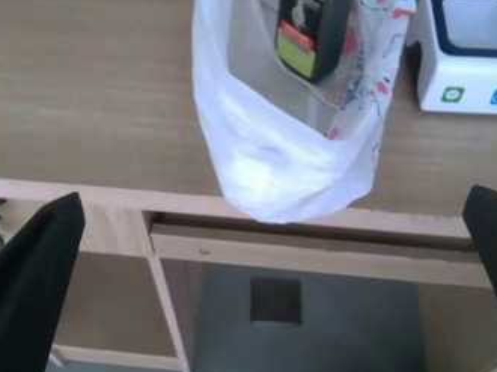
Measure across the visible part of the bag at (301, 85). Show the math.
Real span ≈ 14.0 cm
Edges: (193, 85), (393, 85)
Span in the image = 393 - 193 = 200 px
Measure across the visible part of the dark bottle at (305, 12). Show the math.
Real span ≈ 6.1 cm
Edges: (280, 10), (347, 17)
Span in the image = √((347 - 280)² + (17 - 10)²) = 67 px
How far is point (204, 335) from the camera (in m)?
1.046
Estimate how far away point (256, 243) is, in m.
0.489
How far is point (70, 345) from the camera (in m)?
0.918
